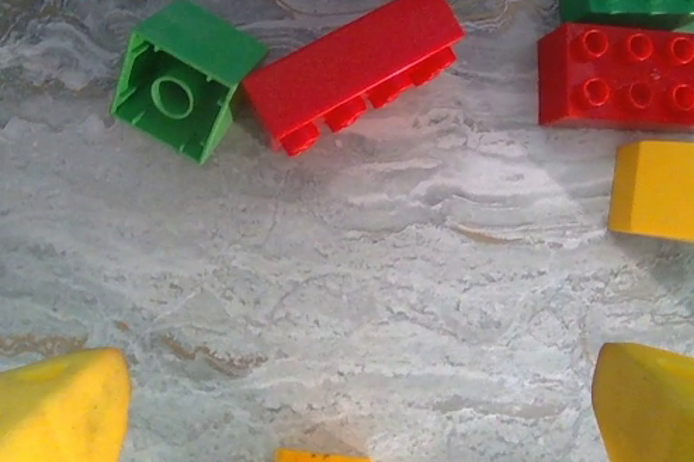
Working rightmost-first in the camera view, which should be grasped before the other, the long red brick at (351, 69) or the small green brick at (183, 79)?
the long red brick
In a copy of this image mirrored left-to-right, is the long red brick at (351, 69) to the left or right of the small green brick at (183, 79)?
left
